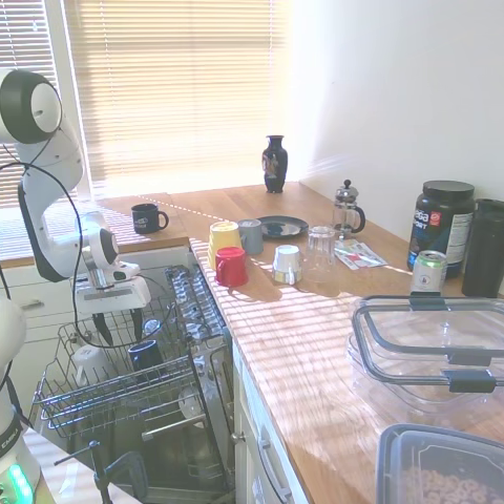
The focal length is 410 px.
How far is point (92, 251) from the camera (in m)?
0.916
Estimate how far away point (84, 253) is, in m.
0.914
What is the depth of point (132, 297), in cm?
103.9
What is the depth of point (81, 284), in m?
1.087
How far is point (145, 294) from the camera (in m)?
1.043
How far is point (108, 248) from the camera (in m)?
0.931
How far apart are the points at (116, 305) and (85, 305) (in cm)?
9.0
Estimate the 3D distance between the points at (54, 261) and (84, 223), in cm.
12.5
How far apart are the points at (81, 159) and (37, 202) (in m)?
0.121
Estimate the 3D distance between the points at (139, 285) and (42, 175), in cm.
37.7
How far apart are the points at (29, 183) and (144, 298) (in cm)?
39.9
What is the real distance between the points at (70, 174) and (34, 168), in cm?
6.5
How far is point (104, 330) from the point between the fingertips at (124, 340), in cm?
6.0
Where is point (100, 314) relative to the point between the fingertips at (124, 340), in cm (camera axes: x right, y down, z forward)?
-6.1, -7.3, -1.4
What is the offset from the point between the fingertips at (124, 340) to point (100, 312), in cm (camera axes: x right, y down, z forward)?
-6.1, -7.9, -1.6
